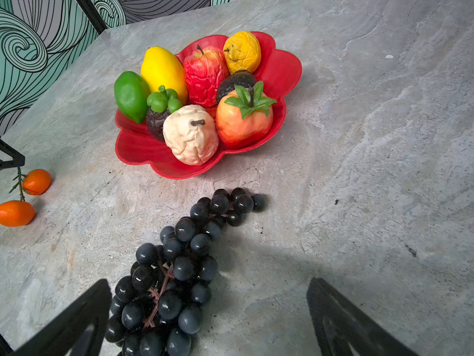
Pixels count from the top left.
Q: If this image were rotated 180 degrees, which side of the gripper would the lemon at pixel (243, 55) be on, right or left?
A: left
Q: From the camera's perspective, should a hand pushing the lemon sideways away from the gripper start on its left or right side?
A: left
